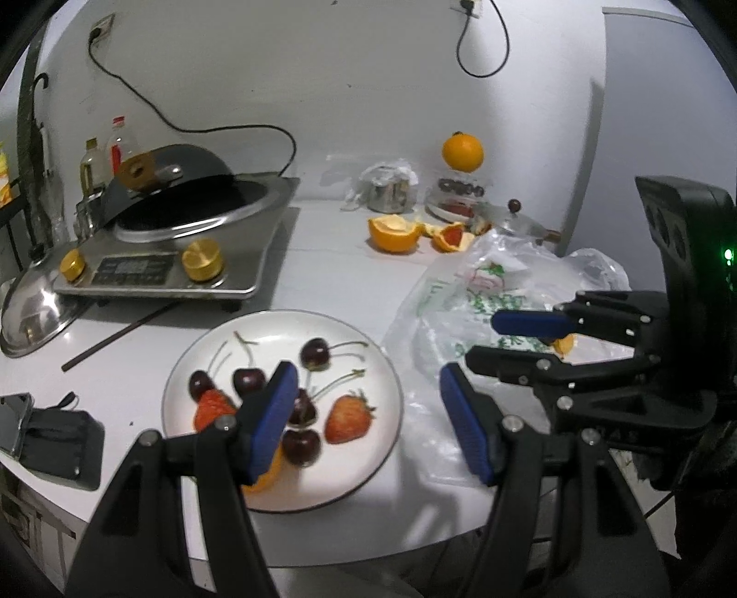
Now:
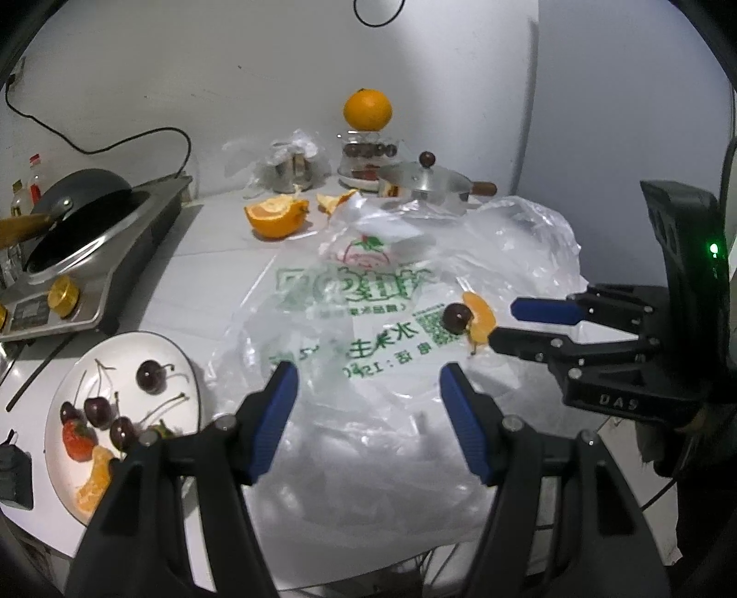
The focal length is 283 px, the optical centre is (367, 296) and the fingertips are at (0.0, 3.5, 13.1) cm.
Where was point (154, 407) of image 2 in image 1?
[326, 382]
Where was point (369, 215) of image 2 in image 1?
[499, 247]
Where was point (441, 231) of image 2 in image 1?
[539, 267]
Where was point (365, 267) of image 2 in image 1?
[483, 287]
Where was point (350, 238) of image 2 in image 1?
[482, 264]
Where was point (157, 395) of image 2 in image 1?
[322, 371]
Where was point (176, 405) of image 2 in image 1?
[347, 381]
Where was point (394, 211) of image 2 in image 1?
[515, 248]
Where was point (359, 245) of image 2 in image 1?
[485, 270]
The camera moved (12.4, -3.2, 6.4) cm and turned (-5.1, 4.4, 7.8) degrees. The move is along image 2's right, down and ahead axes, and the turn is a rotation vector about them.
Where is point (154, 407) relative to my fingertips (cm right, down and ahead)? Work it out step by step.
Same point in image 1: (326, 382)
Lens distortion: too large to triangulate
Estimated depth ~ 16.9 cm
Right of the camera ~ -17.4 cm
Down from the camera ~ 9.0 cm
From the fingertips = (right, down, depth) - fingertips = (-17.4, 9.0, 16.9) - (0.0, 3.5, 13.1) = (-17.4, 5.5, 3.8) cm
Would closing now pinch that exact spot? no
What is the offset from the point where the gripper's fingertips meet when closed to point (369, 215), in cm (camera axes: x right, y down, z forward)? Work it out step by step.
Same point in image 1: (499, 247)
Lens distortion: too large to triangulate
Estimated depth ~ 26.0 cm
Right of the camera ~ 0.2 cm
Down from the camera ~ -7.8 cm
From the fingertips = (right, down, depth) - fingertips = (0.2, -7.8, 26.0) - (0.0, 3.5, 13.1) = (0.2, -11.3, 12.9) cm
Would closing now pinch that exact spot? no
